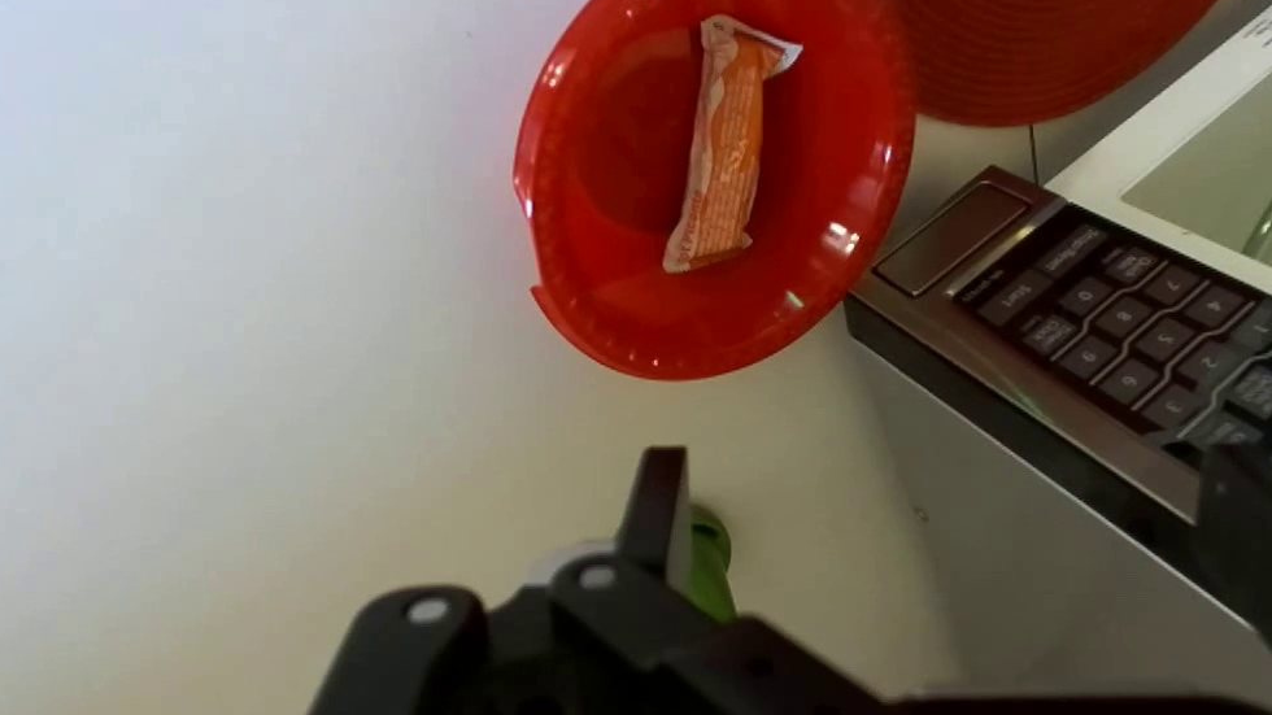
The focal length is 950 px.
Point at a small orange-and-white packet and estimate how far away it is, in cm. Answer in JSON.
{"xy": [748, 56], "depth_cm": 29.6}
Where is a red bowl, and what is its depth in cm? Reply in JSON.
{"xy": [662, 325], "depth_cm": 32.7}
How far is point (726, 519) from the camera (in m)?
0.446
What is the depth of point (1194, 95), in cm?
43.7
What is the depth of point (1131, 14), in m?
0.442
